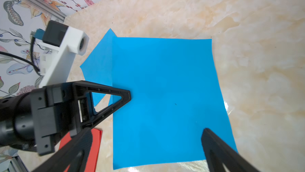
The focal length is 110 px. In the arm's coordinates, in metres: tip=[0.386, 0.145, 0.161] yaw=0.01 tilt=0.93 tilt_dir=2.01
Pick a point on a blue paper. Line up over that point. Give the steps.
Blue paper: pixel (163, 88)
Where the gripper would land: (177, 129)
Offset right in the picture ≈ -0.014 m
Offset up in the picture ≈ 0.057 m
Picture right, in the arm's axes = (cos(yaw), sin(yaw)) = (cos(0.01), sin(0.01)) = (1.000, 0.010)
Picture up, in the arm's axes = (-sin(yaw), cos(yaw)) = (-0.010, 1.000)
Move = offset right × picture right + offset up × picture up = -0.014 × (1.000, 0.010) + 0.057 × (-0.010, 1.000) = (-0.015, 0.057) m
Target = tip + move = (0.386, 0.145) + (-0.015, 0.057) = (0.371, 0.202) m
Length of the move = √((-0.015)² + 0.057²) = 0.059 m
Already lined up (within 0.02 m)? 0.059 ≥ 0.02, so no
